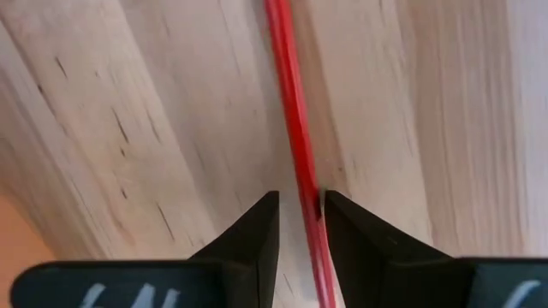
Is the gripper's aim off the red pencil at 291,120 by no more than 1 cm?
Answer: no
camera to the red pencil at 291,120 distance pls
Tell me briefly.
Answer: From the viewpoint of this photo, the red pencil at 291,120 is 10.0 cm away.
